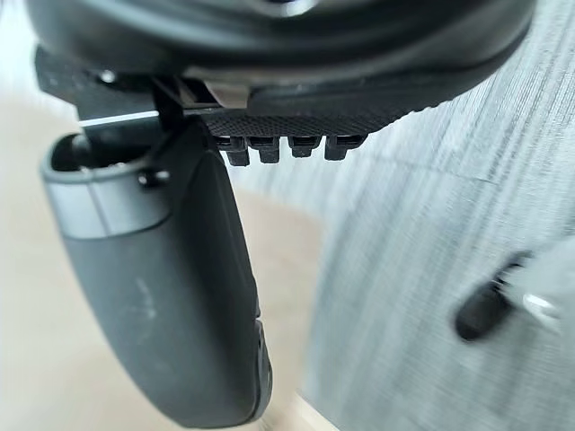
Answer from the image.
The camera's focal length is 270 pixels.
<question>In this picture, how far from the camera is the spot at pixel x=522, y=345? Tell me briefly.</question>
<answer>Somewhere near 0.447 metres.</answer>
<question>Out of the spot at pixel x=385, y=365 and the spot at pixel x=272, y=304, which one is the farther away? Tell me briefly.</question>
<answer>It's the spot at pixel x=385, y=365.</answer>
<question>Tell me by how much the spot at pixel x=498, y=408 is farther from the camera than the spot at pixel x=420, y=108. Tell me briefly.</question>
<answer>0.389 metres more distance.</answer>
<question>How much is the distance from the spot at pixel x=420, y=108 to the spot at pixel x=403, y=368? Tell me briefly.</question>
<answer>About 0.606 metres apart.</answer>
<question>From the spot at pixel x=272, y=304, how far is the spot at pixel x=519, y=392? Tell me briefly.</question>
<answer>~0.436 metres</answer>
